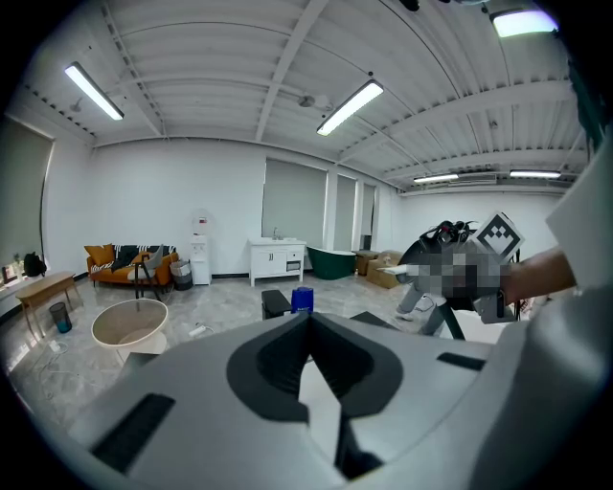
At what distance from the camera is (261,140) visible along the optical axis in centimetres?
224.8

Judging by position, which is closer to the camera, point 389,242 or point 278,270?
point 278,270

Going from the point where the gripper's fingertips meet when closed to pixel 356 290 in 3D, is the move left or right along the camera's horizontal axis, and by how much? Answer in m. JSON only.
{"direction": "right", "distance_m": 0.880}

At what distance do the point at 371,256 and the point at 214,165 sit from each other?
3.71 metres

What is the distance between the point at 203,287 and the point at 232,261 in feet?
2.31

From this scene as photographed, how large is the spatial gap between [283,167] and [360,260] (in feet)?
8.72

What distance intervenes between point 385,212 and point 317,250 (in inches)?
117.39

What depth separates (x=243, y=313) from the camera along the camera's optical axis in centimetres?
156.5

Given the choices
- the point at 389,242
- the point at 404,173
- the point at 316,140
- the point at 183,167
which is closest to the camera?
the point at 183,167

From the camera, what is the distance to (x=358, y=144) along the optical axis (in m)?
2.46

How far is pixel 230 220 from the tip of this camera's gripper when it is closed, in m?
2.77

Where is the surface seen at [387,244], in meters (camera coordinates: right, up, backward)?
(2.694, -0.027, -4.486)

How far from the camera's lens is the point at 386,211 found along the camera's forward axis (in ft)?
14.08

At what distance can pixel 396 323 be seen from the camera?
1.45 meters

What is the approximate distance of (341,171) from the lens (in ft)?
11.26

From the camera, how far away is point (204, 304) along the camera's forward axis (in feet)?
5.18

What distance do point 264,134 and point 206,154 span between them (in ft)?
3.74

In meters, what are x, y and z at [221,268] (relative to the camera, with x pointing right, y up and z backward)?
(-1.604, -0.466, -2.464)

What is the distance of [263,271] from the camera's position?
2381 millimetres

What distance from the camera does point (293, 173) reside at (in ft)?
9.69

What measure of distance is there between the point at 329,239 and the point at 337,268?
81.1cm

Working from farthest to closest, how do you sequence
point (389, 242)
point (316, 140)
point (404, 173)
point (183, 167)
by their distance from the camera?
point (389, 242), point (404, 173), point (316, 140), point (183, 167)

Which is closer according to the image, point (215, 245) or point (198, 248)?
point (198, 248)

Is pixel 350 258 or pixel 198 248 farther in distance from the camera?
pixel 350 258

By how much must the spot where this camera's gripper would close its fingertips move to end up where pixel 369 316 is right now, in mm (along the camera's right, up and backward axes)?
(231, -228, -388)

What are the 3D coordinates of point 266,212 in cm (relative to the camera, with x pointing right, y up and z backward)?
(-81.1, 62.0, -280.5)

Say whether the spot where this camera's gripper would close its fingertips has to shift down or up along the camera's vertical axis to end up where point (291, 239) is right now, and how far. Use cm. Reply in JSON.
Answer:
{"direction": "up", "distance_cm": 13.6}
